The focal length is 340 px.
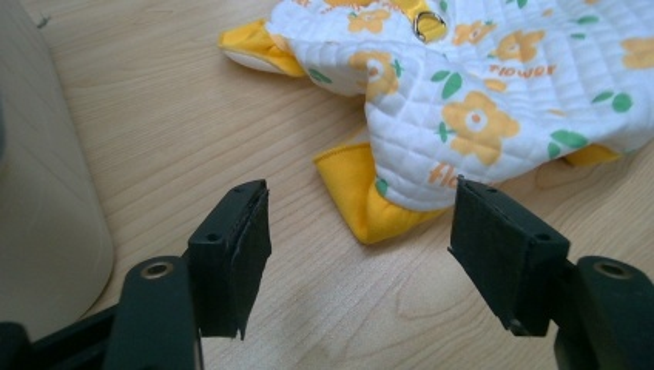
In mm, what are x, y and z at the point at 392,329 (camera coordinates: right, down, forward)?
(27, 59, 136)

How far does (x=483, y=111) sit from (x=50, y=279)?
0.572 feet

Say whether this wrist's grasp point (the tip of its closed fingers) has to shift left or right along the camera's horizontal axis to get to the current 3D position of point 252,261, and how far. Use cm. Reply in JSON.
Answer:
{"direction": "left", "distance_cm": 2.8}

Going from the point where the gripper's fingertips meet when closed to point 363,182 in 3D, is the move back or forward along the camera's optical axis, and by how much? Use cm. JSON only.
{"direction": "forward", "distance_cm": 4.1}

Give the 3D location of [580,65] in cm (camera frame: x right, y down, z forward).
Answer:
(12.0, -5.7, 15.7)

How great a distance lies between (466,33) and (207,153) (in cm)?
18.8

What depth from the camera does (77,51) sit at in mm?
245

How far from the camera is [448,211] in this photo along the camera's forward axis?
16.5cm

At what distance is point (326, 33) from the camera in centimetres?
21.6

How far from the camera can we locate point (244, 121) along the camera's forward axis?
0.662 feet

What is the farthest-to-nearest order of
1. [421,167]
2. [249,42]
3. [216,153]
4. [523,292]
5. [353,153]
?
[249,42]
[216,153]
[353,153]
[421,167]
[523,292]

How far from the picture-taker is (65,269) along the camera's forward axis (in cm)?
12.2

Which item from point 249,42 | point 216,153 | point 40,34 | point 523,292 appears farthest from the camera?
point 40,34

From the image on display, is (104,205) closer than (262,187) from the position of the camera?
No

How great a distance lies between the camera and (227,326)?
0.238 feet

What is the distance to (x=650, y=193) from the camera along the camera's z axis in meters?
0.168

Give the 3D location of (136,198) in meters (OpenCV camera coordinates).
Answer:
(-0.100, 0.007, 0.174)

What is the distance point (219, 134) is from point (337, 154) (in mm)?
80

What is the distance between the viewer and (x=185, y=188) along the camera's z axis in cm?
17.6

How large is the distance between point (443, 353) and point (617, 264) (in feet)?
0.281

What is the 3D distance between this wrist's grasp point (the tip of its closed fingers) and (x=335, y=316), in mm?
55

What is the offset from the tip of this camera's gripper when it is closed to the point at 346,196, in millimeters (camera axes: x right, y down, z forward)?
(-1, -2, 42)

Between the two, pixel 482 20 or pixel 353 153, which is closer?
pixel 353 153

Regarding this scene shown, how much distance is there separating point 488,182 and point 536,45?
0.098 m

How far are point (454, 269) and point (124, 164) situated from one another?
181 millimetres

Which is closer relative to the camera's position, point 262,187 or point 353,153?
point 262,187

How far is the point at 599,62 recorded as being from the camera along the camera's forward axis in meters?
0.154
